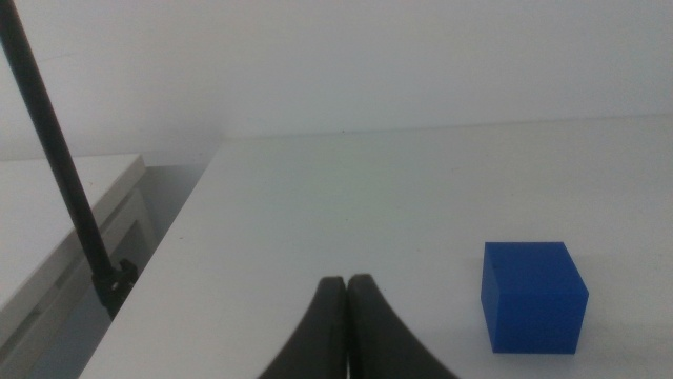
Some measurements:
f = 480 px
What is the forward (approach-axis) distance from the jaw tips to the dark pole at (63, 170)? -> 28.8 cm.
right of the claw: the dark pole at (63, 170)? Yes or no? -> No.
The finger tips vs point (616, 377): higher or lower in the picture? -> Higher.
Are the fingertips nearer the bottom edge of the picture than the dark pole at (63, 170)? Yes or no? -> Yes.
